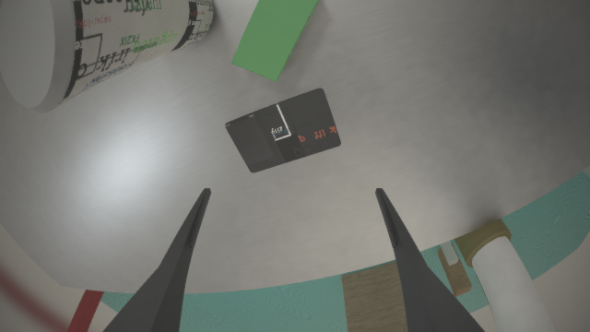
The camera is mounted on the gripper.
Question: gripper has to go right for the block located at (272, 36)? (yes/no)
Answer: No

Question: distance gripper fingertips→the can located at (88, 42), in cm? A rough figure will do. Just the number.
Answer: 12

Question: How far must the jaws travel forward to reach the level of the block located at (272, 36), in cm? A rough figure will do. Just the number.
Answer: 5

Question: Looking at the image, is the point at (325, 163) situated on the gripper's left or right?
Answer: right

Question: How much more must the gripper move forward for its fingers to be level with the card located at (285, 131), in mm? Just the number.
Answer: 72

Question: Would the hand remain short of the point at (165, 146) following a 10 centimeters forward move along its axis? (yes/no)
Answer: No

